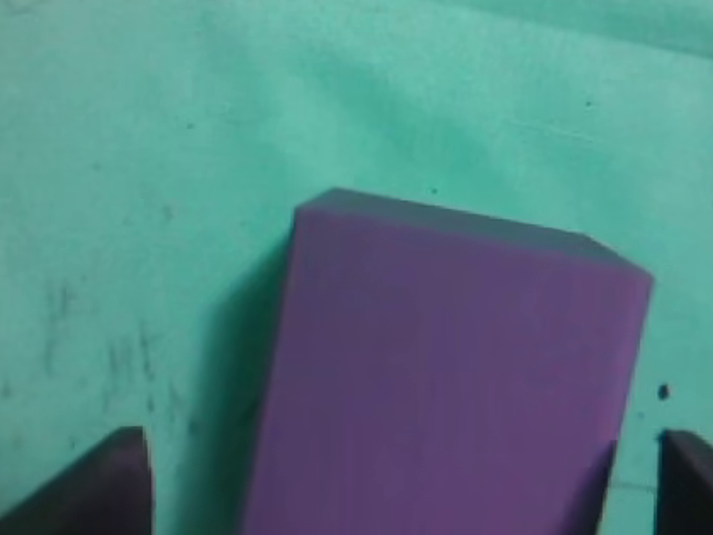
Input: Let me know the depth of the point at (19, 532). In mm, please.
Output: Roughly 88 mm
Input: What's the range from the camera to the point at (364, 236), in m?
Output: Roughly 0.127 m
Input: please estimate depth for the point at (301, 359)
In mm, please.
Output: Roughly 130 mm
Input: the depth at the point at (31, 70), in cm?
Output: Roughly 18.5 cm
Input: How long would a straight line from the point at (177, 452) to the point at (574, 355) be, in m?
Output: Roughly 0.060 m
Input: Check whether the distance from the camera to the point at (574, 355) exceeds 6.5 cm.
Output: Yes
